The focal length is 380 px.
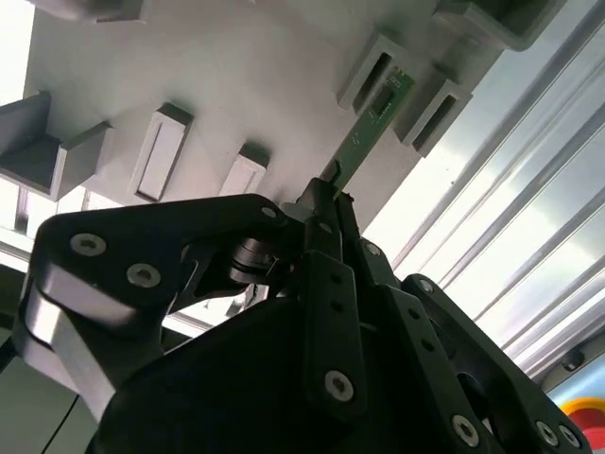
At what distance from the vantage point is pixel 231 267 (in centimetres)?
11.2

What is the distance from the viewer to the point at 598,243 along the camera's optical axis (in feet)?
0.78

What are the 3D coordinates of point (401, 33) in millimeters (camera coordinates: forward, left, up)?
(177, -48, 91)

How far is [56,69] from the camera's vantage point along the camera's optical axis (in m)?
0.19

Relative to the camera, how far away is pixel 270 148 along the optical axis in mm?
209

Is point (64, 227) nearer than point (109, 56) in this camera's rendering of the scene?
Yes

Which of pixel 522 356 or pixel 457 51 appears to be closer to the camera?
pixel 457 51

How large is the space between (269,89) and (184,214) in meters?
0.12

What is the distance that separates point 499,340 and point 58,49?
347mm

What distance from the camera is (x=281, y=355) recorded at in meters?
0.07

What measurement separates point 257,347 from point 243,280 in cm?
4.0

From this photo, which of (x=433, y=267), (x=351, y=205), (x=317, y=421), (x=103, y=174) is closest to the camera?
(x=317, y=421)

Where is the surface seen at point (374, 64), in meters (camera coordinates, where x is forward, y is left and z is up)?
(0.169, -0.033, 0.072)

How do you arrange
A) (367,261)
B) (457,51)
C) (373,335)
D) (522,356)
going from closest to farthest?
(373,335) < (367,261) < (457,51) < (522,356)

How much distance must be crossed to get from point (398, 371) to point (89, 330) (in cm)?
6.3

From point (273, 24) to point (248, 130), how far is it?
2.14 inches

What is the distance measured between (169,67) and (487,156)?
180mm

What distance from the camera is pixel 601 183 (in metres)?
0.22

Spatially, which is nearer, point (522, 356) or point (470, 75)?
point (470, 75)

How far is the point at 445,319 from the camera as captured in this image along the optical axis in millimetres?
112

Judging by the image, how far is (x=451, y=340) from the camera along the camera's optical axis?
10.7 centimetres

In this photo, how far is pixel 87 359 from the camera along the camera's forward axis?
0.07 meters

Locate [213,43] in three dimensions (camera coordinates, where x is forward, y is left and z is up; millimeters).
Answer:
(182, 43, 89)
